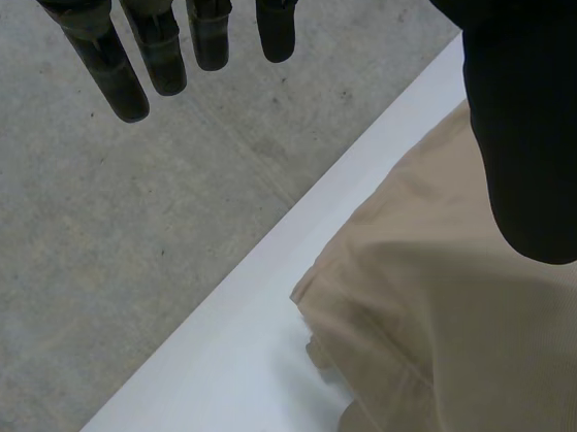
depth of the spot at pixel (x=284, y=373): 331mm
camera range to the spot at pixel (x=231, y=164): 667mm
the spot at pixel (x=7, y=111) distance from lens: 554mm
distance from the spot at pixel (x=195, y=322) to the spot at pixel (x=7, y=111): 396mm
